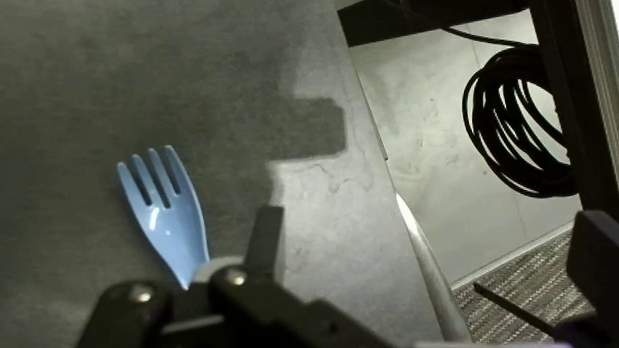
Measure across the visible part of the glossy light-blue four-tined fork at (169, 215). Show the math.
Real span ~ 2.6 cm
Opposite edges: (142, 228), (198, 203)
Apparent span = sqrt((198 - 142)**2 + (228 - 203)**2) = 61 px
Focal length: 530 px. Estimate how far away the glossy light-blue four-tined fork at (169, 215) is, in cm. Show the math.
Distance = focal length * real span / apparent span = 530 * 2.6 / 61 = 22.6 cm
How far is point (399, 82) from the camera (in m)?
1.28
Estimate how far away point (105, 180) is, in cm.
23.2
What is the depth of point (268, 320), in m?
0.10
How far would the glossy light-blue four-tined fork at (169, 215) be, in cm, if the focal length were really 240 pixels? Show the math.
Distance = focal length * real span / apparent span = 240 * 2.6 / 61 = 10.2 cm
